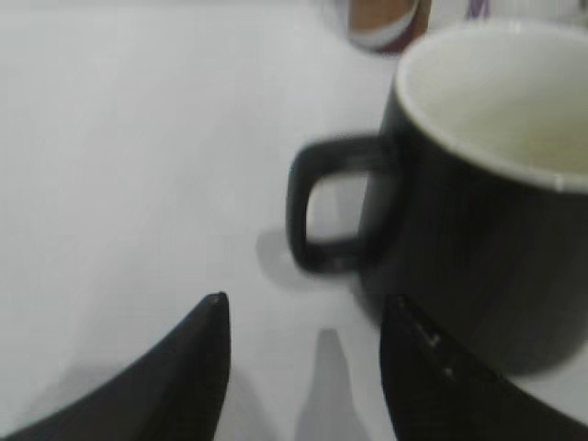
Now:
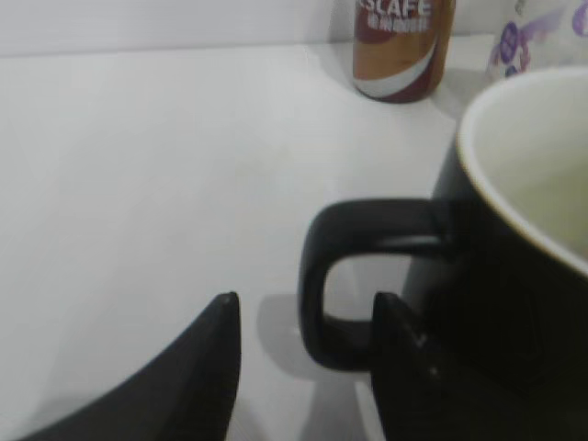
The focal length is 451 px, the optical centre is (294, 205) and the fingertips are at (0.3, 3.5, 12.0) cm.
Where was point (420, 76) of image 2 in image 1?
[405, 30]
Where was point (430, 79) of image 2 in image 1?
[414, 33]
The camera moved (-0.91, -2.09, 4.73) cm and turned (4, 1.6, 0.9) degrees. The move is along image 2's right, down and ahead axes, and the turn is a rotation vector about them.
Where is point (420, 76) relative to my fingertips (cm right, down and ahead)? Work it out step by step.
In image 1: (405, 30)
Lens distortion: small
With the camera's turn undone = (405, 30) rotated by (-4, -1.6, -0.9) degrees = (387, 65)
Disparity in x = 387 − 420 = -33 px
Pixels from centre = 387 − 294 = 93 px
Depth = (focal length × move right − pixels from centre × move ahead) ÷ disparity = (451 × (-0.91) − 93 × 4.73) ÷ (-33) = (-410.41 − 439.89) ÷ (-33) = -850.3 ÷ (-33) = 25.8 cm
Right of the camera = (x − centre x) × depth ÷ focal length = (420 − 294) × 25.8 ÷ 451 = 7.2 cm
Down from the camera = (y − centre y) × depth ÷ focal length = (76 − 205) × 25.8 ÷ 451 = -7.4 cm
From the fingertips = (right, down, depth) − fingertips = (7.2, -7.4, 25.8) − (0.3, 3.5, 12.0) = (6.9, -10.9, 13.8) cm
Between the fingers? no
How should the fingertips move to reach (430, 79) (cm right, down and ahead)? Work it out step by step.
In image 1: (414, 33)
Lens distortion: small
With the camera's turn undone = (414, 33) rotated by (-4, -1.6, -0.9) degrees = (396, 68)
Disparity in x = 396 − 430 = -34 px
Pixels from centre = 396 − 294 = 102 px
Depth = (focal length × move right − pixels from centre × move ahead) ÷ disparity = (451 × (-0.91) − 102 × 4.73) ÷ (-34) = (-410.41 − 482.46) ÷ (-34) = -892.87 ÷ (-34) = 26.3 cm
Right of the camera = (x − centre x) × depth ÷ focal length = (430 − 294) × 26.3 ÷ 451 = 7.9 cm
Down from the camera = (y − centre y) × depth ÷ focal length = (79 − 205) × 26.3 ÷ 451 = -7.3 cm
From the fingertips = (right, down, depth) − fingertips = (7.9, -7.3, 26.3) − (0.3, 3.5, 12.0) = (7.6, -10.8, 14.3) cm
Between the fingers? no
